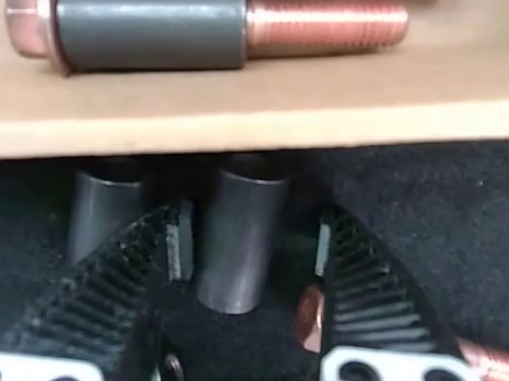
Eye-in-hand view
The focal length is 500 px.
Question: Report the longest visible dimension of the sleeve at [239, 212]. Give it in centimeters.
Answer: 4.0

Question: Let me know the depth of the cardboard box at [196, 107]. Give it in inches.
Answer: 3.2

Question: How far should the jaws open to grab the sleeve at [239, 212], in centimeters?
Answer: 1.7

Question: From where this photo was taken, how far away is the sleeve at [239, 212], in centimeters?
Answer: 11.6

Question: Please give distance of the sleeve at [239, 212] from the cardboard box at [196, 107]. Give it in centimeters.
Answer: 4.2

